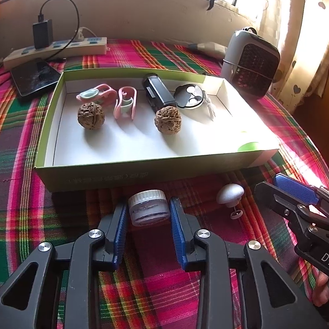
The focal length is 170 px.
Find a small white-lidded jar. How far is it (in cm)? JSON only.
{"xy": [148, 206], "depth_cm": 10.6}
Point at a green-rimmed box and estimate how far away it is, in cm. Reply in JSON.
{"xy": [148, 173], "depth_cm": 12.4}
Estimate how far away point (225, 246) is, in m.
0.067
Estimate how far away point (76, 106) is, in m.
0.185
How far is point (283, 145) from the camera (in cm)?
22.5
